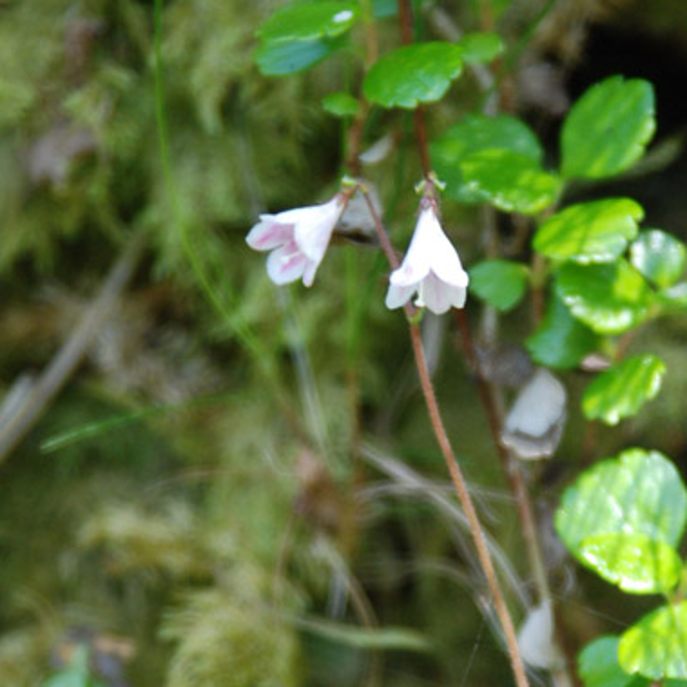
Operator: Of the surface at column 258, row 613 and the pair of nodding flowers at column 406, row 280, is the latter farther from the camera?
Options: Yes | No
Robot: No
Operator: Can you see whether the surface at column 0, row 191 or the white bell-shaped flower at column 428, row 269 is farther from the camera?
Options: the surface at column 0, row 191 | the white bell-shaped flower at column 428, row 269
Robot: the surface at column 0, row 191
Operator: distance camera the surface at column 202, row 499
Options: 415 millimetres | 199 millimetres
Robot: 199 millimetres
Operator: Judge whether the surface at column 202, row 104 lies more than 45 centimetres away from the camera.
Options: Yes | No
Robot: No
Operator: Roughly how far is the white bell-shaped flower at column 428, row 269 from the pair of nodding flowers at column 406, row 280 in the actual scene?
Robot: 2 millimetres
